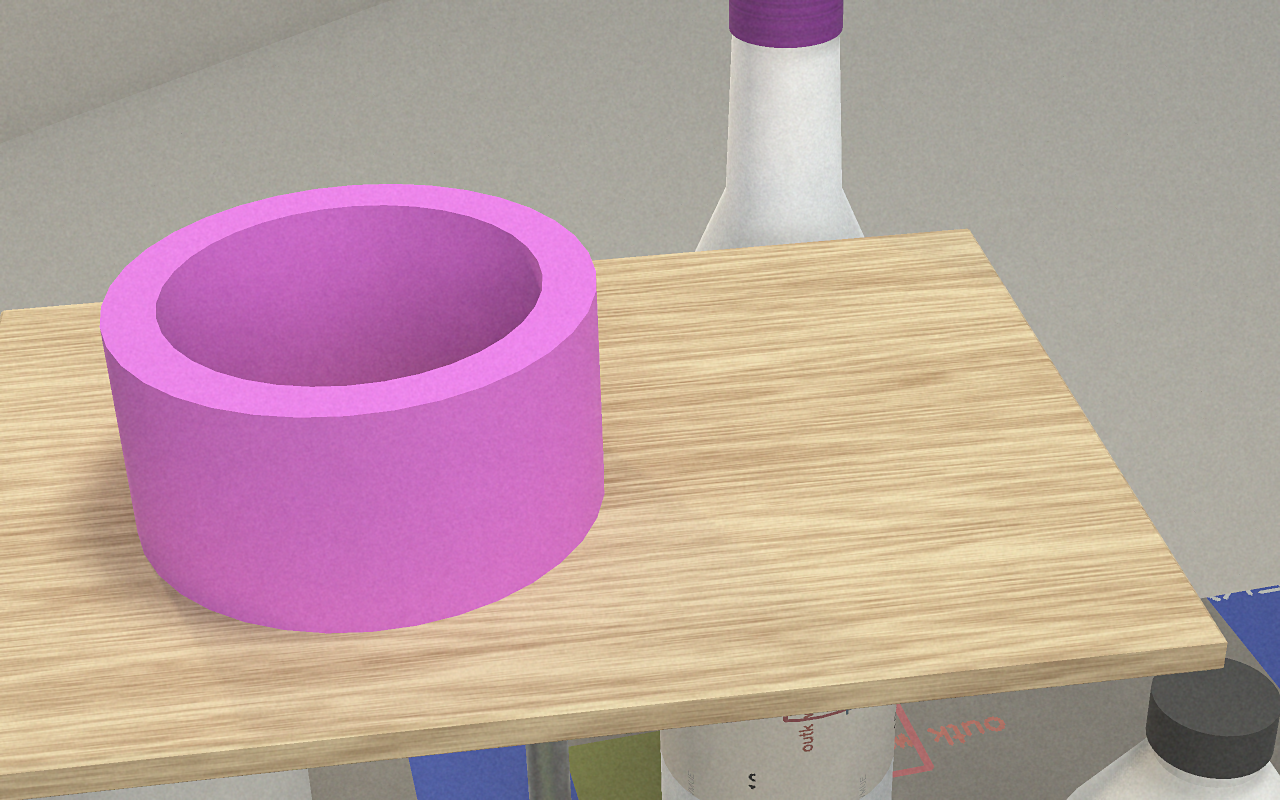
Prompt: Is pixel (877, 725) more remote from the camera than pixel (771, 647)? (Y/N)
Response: Y

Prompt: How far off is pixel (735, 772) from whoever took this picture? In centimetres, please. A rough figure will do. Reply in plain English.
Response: Relative to the camera, pixel (735, 772) sits at a depth of 63 cm.

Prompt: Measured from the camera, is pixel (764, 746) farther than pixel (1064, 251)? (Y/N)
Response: N

